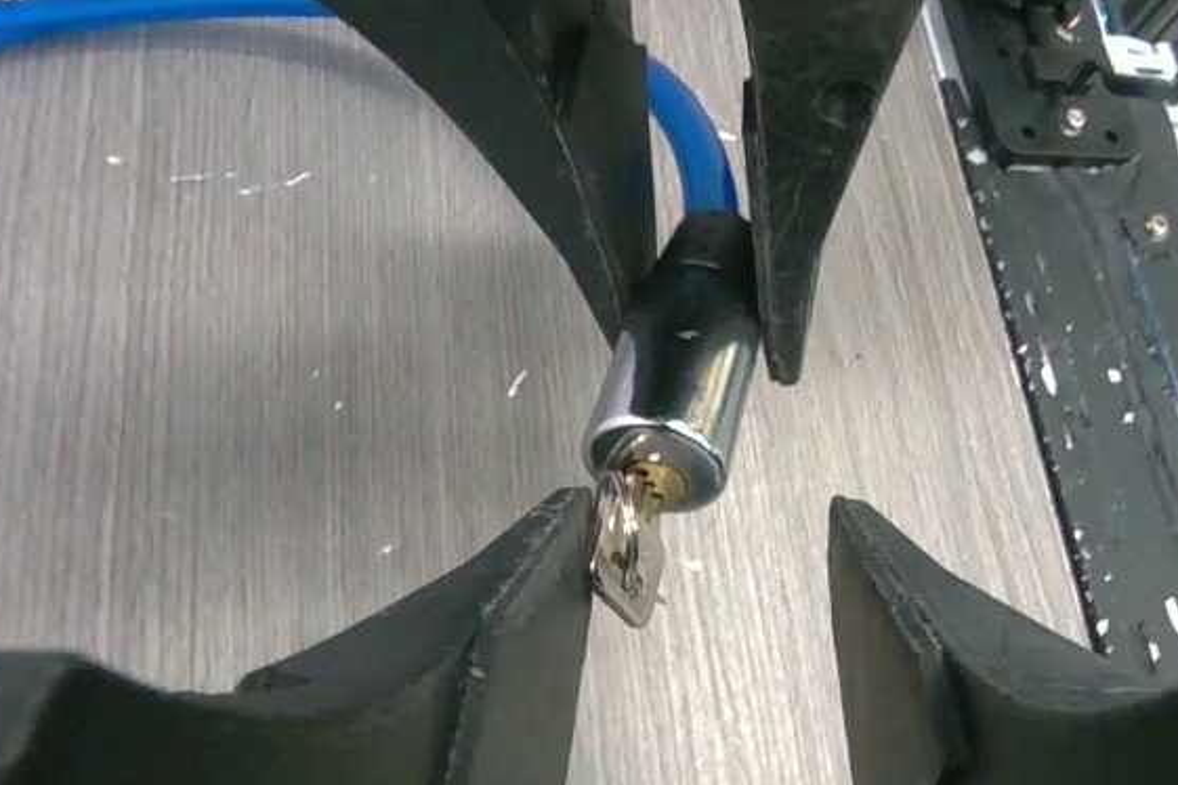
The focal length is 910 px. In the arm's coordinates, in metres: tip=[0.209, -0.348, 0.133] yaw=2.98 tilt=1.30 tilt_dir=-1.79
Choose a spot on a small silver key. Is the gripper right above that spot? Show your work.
Small silver key: pixel (628, 557)
Where the gripper would land: (705, 515)
Error right in the picture: about -0.013 m
Error up in the picture: about -0.008 m
Picture right, in the arm's axes = (cos(yaw), sin(yaw)) = (cos(2.98), sin(2.98)) = (-0.987, 0.161)
Picture up, in the arm's axes = (-sin(yaw), cos(yaw)) = (-0.161, -0.987)
Move = error right * picture right + error up * picture up = -0.013 * (-0.987, 0.161) + (-0.008) * (-0.161, -0.987) = (0.014, 0.006) m
Goal = tip + move = (0.209, -0.348) + (0.014, 0.006) = (0.223, -0.342) m
Length of the move = sqrt(0.014^2 + 0.006^2) = 0.015 m
Lined up (within 0.02 m)? 0.015 < 0.02, so yes
